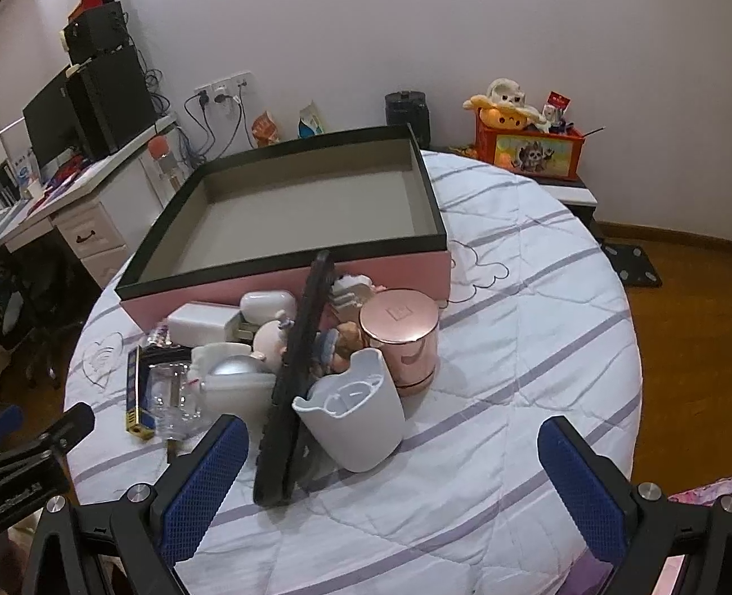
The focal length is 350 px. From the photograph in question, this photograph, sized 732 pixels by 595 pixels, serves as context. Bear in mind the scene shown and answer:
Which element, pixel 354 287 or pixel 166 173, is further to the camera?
pixel 166 173

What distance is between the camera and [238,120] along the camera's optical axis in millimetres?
1128

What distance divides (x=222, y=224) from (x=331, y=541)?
0.350m

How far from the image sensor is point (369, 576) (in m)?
0.135

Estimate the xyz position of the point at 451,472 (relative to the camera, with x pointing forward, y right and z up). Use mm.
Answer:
(169, 46, -96)

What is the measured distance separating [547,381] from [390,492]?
0.393 feet

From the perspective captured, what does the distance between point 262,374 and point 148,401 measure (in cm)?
12.1

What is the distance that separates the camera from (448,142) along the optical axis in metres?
1.144

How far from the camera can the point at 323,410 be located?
0.156 metres

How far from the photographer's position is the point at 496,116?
82.7 cm

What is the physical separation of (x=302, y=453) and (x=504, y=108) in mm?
963

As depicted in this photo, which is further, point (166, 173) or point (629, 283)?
point (629, 283)

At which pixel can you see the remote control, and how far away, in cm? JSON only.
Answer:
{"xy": [296, 385], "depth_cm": 17.7}

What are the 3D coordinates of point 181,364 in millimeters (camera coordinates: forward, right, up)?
(227, -137, -47)

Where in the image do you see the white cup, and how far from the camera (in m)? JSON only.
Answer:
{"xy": [355, 420], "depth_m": 0.160}

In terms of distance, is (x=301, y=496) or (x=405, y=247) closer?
(x=301, y=496)

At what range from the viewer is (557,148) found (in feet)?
2.835

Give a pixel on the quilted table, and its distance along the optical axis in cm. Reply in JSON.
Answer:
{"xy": [509, 330], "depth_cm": 22.8}

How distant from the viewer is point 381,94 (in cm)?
104.2

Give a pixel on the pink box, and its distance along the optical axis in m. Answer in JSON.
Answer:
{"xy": [296, 199], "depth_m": 0.389}

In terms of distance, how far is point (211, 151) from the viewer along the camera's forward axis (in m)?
1.224
